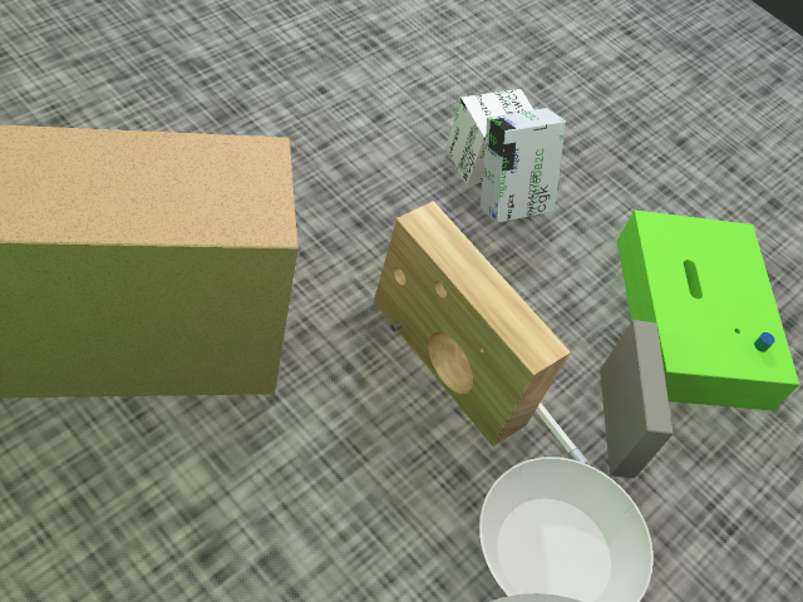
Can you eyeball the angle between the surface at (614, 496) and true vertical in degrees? 29
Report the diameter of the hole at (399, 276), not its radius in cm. 1.4
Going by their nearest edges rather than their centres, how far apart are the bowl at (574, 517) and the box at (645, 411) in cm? 2.2
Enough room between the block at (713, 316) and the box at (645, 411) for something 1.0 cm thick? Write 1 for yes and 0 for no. 1
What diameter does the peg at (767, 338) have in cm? 1.1
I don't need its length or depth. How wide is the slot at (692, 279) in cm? 1.1
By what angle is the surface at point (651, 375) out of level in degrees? 0
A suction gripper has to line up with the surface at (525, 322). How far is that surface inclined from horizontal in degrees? 0
